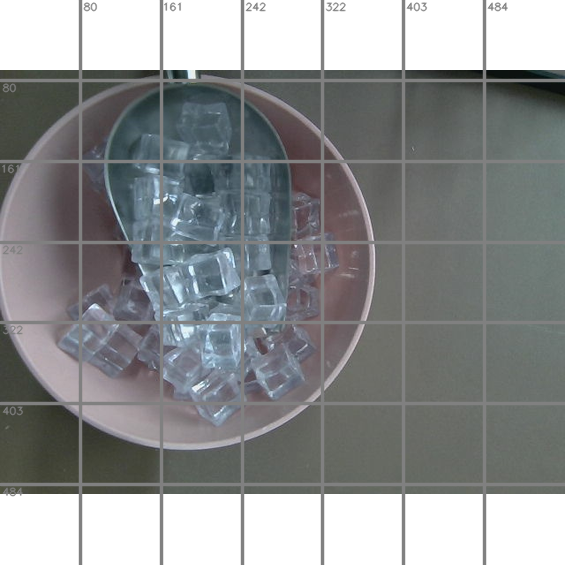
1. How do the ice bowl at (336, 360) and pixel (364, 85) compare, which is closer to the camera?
the ice bowl at (336, 360)
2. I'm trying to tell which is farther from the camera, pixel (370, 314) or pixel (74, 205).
pixel (370, 314)
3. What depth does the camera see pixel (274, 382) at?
24.5 cm
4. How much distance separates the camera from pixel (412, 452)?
33.4 cm
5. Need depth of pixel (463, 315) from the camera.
33.8 cm
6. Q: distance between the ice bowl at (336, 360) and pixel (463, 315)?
15.9 cm
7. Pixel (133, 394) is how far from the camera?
25.2 cm
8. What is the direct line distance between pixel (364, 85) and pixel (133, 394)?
28.6 cm
